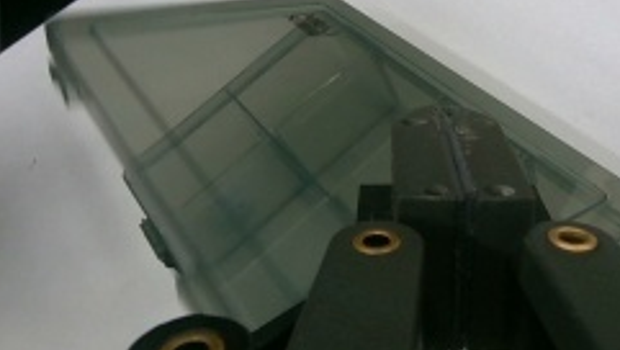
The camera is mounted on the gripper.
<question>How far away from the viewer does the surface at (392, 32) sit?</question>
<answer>12.6 inches</answer>
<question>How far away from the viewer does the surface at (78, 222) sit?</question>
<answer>13.7 inches</answer>
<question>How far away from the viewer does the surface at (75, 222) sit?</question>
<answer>13.7 inches</answer>
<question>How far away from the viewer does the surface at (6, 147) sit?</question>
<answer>16.6 inches</answer>
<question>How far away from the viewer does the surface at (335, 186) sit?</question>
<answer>10.4 inches</answer>
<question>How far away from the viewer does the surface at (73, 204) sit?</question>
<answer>14.1 inches</answer>
